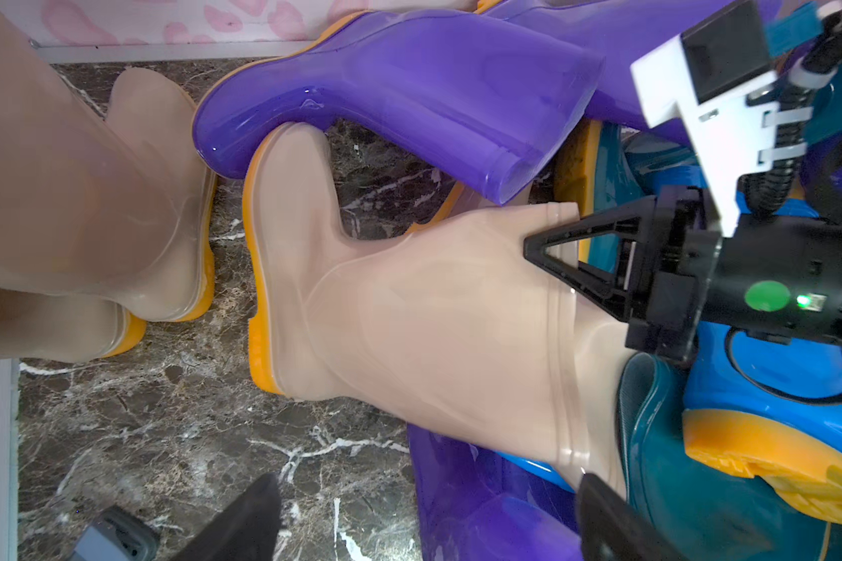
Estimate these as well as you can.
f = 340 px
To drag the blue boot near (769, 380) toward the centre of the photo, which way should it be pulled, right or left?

left

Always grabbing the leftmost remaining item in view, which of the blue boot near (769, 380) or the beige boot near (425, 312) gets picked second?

the blue boot

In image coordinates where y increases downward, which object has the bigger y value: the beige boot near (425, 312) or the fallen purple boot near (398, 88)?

the beige boot

